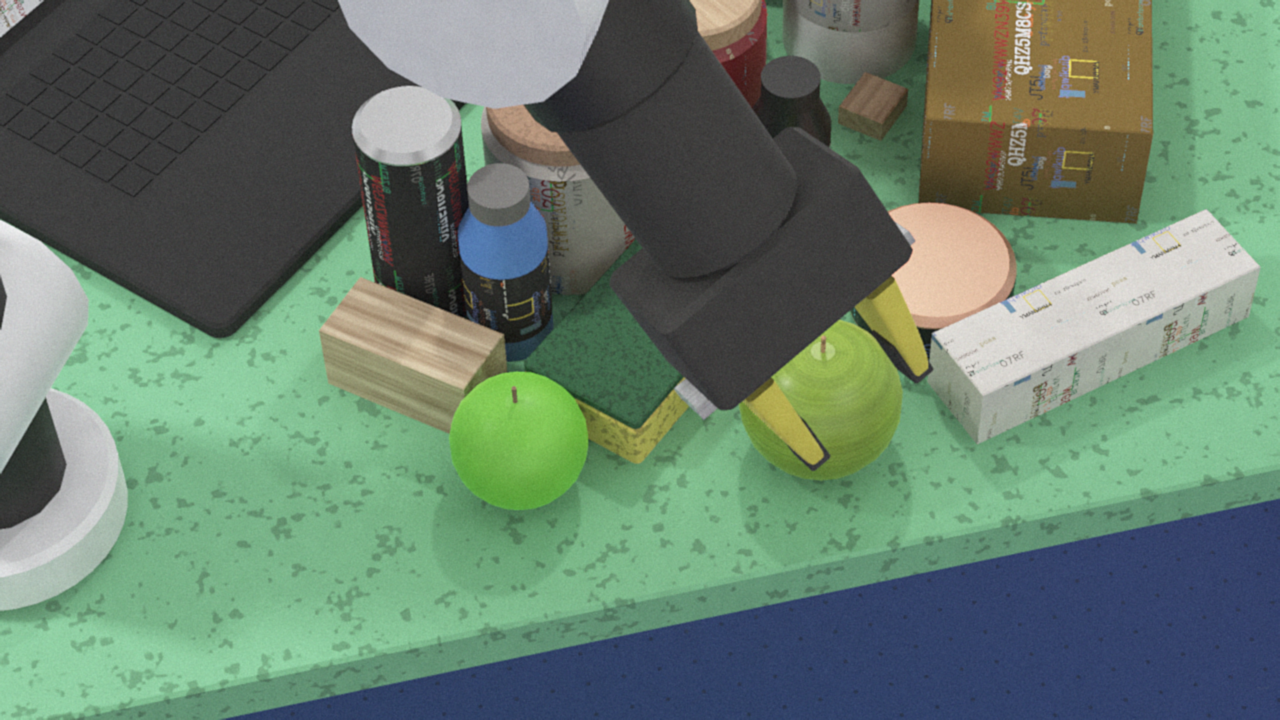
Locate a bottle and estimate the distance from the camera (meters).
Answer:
(506, 260), 1.321 meters

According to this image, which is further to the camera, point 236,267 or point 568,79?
point 236,267

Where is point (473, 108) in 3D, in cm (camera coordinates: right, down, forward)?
(-9.3, -14.0, 149.5)

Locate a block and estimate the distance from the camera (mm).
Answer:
[873, 106], 1469 mm

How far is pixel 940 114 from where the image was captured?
1388 mm

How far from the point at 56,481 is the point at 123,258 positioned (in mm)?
171

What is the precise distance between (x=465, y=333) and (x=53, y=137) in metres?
0.290

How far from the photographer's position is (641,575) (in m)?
1.295

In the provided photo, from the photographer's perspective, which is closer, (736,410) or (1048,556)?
(736,410)

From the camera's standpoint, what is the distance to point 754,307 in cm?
97.5

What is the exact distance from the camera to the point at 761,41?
1.385m

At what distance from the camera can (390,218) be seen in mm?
1324

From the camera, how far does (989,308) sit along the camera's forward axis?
134.4 centimetres

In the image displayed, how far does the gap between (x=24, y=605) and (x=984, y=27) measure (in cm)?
57.8

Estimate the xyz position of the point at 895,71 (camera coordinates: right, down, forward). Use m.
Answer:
(0.143, -0.161, 1.506)

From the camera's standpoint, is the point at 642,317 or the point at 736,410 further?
the point at 736,410

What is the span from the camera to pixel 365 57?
150.5 cm

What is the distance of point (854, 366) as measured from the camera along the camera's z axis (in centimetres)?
128.3

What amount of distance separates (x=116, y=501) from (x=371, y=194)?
0.635 feet
